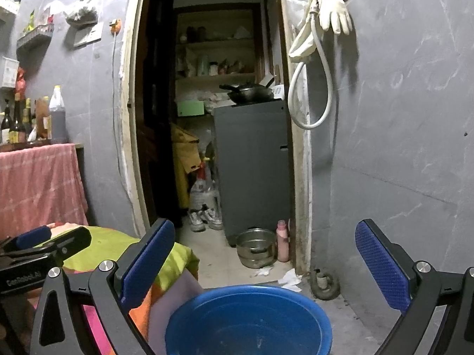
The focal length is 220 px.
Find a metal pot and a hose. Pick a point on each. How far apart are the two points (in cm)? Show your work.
Metal pot: pixel (256, 248), depth ≈ 104.0 cm
Hose: pixel (329, 79), depth ≈ 71.0 cm
Offset in the image plane ≈ 79.0 cm
Depth offset = 104.0 - 71.0 = 33.0 cm
Total distance = sqrt(offset in the image plane^2 + depth offset^2) = sqrt(79.0^2 + 33.0^2) = 85.6 cm
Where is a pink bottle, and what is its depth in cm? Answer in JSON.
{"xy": [283, 241], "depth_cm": 106.3}
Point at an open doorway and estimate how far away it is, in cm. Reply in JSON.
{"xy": [211, 98], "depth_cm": 199.4}
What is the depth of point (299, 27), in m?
0.713
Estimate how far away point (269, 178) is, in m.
1.234
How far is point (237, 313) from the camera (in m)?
0.376
